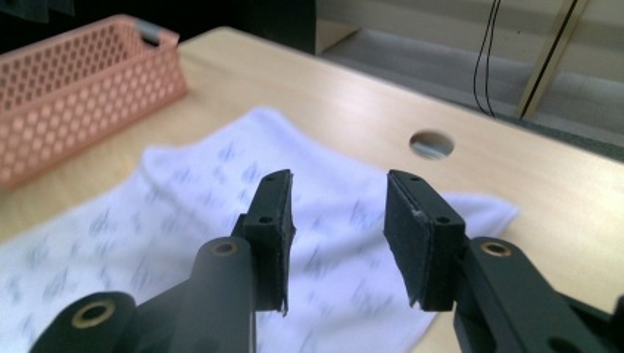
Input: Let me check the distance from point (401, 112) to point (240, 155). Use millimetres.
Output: 212 millimeters
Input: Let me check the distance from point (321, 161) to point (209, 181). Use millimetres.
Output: 130 millimeters
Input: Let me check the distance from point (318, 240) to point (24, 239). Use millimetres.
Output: 309 millimeters
